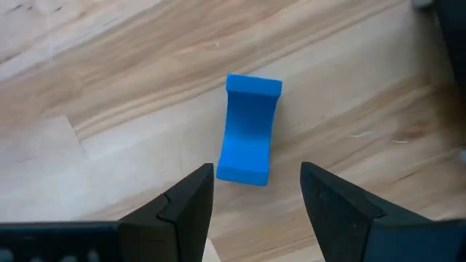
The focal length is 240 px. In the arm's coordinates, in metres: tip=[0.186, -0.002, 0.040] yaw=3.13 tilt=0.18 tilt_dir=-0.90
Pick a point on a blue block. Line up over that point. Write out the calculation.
Blue block: pixel (249, 129)
Going straight down, the gripper lands at: (260, 151)
Gap right in the image ≈ -0.007 m
Gap up in the image ≈ 0.012 m
Image right, in the arm's axes = (cos(yaw), sin(yaw)) = (cos(3.13), sin(3.13)) = (-1.000, 0.012)
Image up, in the arm's axes = (-sin(yaw), cos(yaw)) = (-0.012, -1.000)
Move = gap right · image right + gap up · image up = -0.007 · (-1.000, 0.012) + 0.012 · (-0.012, -1.000) = (0.007, -0.012) m
New position = tip + move = (0.186, -0.002) + (0.007, -0.012) = (0.193, -0.014) m
Distance to move = √(0.007² + (-0.012)²) = 0.014 m
Already lined up (within 0.02 m)? 0.014 < 0.02, so yes
